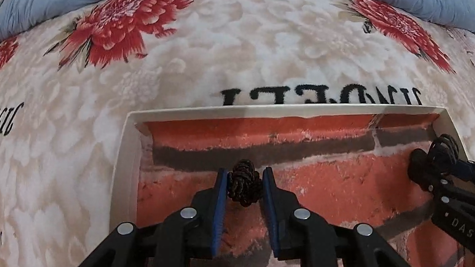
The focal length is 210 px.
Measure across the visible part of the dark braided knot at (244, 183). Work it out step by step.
Physical size ≈ 3.2 cm
Endpoints: (243, 207), (246, 159)
Apparent size = √((246 − 243)² + (207 − 159)²) = 48 px
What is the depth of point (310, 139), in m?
0.162
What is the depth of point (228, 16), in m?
0.265
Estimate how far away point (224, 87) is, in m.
0.191
